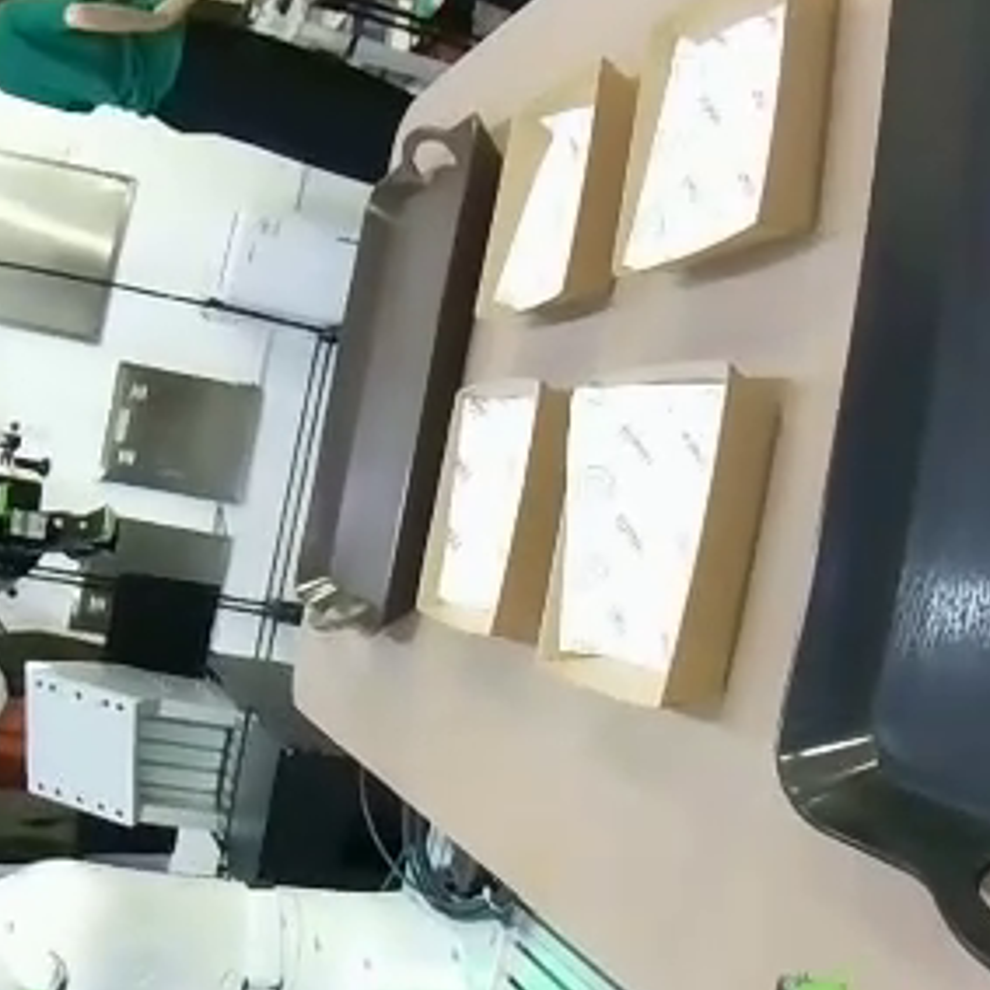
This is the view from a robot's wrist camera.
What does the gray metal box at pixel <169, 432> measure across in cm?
Approximately 49.8 centimeters
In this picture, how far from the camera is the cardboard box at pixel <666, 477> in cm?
Approximately 53.7 centimeters
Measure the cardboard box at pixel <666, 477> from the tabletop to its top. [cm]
Approximately 3.0 centimeters
